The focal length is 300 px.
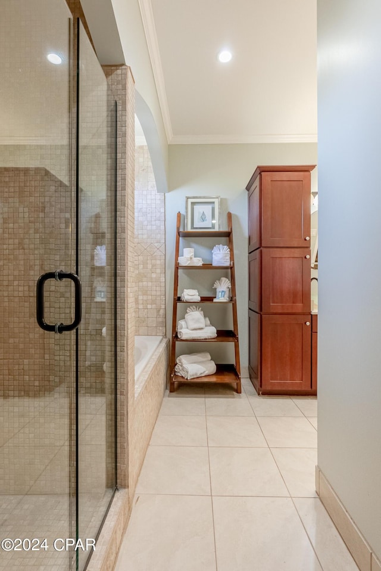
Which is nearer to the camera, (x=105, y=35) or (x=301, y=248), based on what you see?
(x=105, y=35)

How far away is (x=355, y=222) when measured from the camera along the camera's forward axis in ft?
3.64

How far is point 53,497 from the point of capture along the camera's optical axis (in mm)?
961

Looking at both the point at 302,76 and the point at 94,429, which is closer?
the point at 94,429

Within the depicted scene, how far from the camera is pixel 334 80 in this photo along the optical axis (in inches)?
50.3

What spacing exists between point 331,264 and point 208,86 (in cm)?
194

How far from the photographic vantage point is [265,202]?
2.69 meters

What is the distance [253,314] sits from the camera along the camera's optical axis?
2992 mm

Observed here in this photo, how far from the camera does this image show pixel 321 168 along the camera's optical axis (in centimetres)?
142

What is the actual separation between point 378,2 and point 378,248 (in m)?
0.80

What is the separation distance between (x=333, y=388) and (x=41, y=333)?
1.19 m

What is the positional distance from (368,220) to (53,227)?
1068mm

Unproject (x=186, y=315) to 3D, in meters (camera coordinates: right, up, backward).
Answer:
(-0.04, -0.30, -2.95)

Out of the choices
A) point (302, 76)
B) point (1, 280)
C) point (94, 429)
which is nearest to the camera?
point (1, 280)

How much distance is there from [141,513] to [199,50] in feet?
9.02

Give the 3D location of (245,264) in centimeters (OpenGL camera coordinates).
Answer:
(60, 22, -325)

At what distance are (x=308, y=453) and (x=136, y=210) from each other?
2.70 metres

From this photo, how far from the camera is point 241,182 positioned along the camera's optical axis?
326 centimetres

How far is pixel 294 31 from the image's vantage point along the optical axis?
1.87 m

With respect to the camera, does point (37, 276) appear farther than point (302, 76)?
No

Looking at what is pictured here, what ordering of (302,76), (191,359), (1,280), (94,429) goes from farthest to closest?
(191,359) → (302,76) → (94,429) → (1,280)

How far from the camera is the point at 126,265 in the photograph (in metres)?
1.35

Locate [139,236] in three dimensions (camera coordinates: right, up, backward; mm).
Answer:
(-556, 530, -3252)
